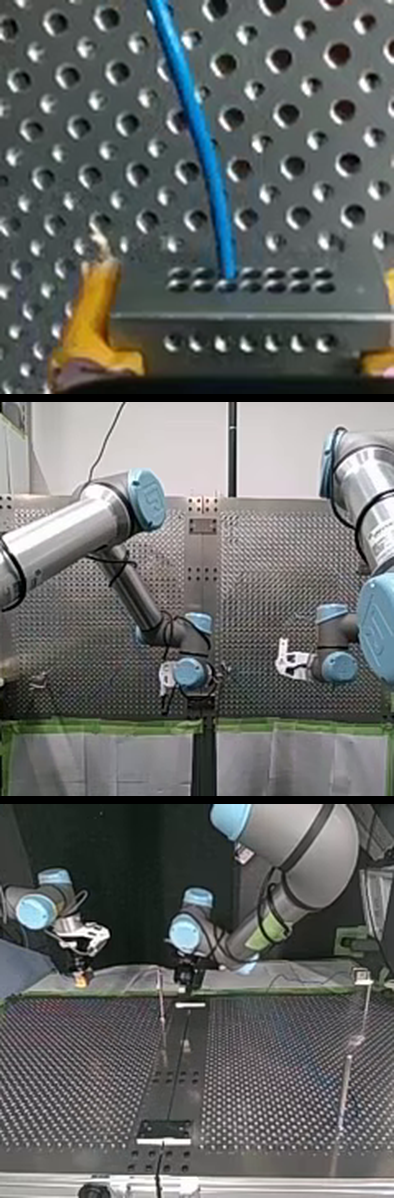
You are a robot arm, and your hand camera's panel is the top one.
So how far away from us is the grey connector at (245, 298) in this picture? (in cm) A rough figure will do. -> 11
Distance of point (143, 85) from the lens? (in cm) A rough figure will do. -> 29
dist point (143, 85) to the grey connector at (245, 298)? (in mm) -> 185
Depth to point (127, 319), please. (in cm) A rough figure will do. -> 11
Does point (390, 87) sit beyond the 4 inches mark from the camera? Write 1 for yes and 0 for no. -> 1
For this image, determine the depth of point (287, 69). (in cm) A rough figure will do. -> 27
